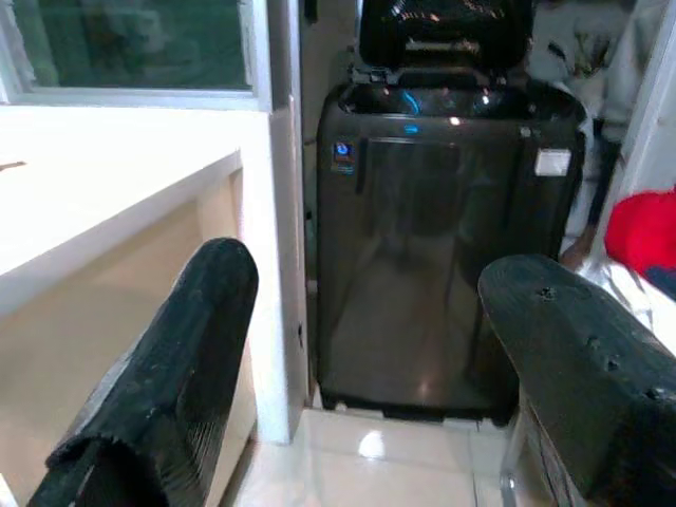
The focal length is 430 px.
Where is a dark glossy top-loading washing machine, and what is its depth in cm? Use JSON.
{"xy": [433, 147], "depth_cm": 88.7}
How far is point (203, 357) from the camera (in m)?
0.066
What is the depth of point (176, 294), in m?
0.077
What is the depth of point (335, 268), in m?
1.033
